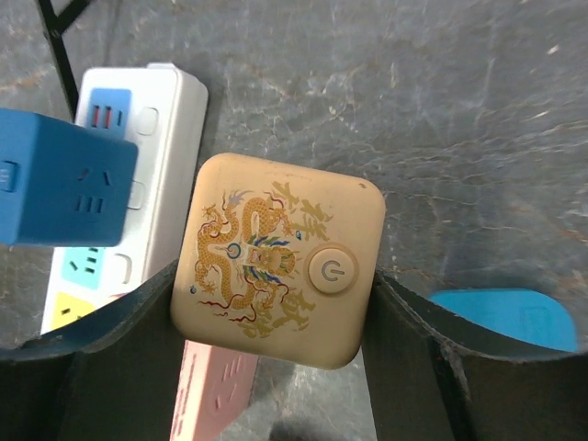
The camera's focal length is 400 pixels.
### What sign is the white power strip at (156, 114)'s horizontal offset from centre if rightward counts as positive, positive or negative?
Negative.

### I want a half-size crop that excludes the white power strip. Which half do I discard, left or right?
Left.

### Using top-left origin pixel coordinates, which of the white power strip or the round button at (332, 264) has the minimum vertical coordinate?
The white power strip.

### If the image is rotated 180 degrees, which side of the blue cube at (42, 174) does the round button at (332, 264) end up on: left or right?
Left.

### Is this statement false or true: the blue cube at (42, 174) is not to the right of the round button at (332, 264)?
True.

